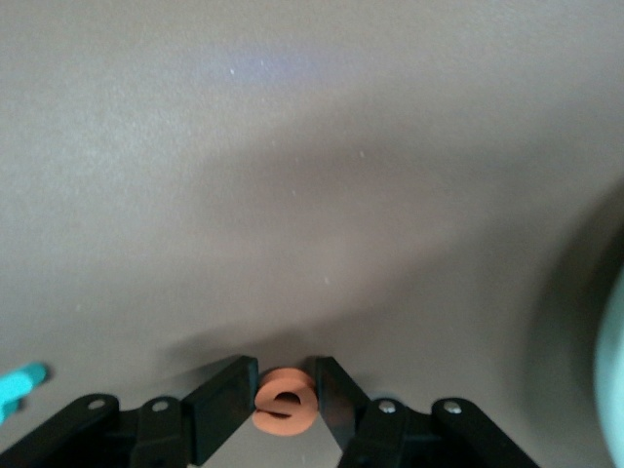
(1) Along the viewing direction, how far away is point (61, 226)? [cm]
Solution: 14.1 cm
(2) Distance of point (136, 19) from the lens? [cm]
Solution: 12.7 cm
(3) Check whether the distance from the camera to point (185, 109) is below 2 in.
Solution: No
